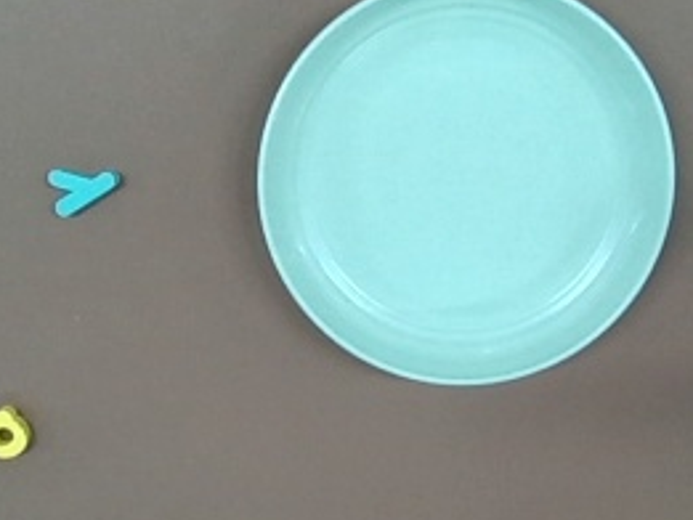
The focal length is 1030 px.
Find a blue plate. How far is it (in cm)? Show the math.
Pixel: (465, 181)
Edges: (258, 177), (673, 177)
Size in the image = 673 - 258 = 415 px
True size ≈ 19.7 cm
Distance from the camera = focal length × true size / size in the image = 1030 × 19.7 / 415 = 48.9 cm
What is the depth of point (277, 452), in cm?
55.9
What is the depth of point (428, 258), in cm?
52.2
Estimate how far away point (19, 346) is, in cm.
54.0
